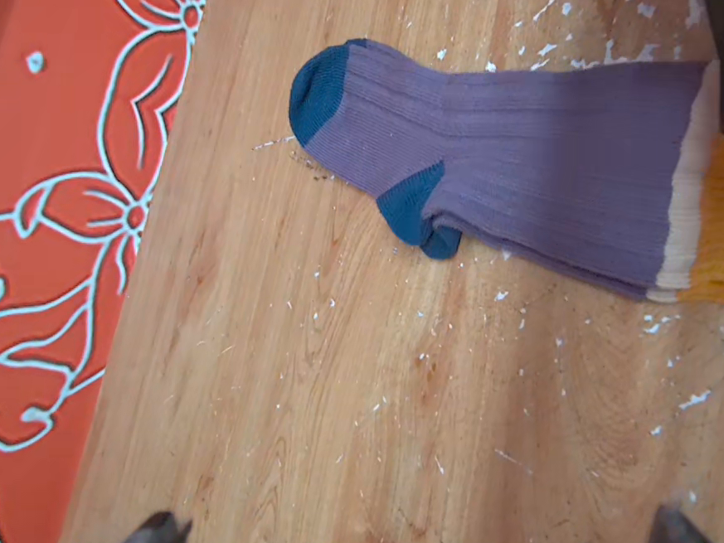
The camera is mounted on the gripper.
(1) At what distance from the camera does the point at [327, 467] appear?
Solution: 34.7 centimeters
(2) What is the distance between the camera and the point at [212, 456]?
Solution: 44.2 centimeters
(3) Please report the distance between the lens and the point at [537, 185].
Solution: 26.3 centimeters
(4) Note to self: check how much farther the point at [13, 518] is from the camera than the point at [483, 458].
Solution: 35.1 centimeters
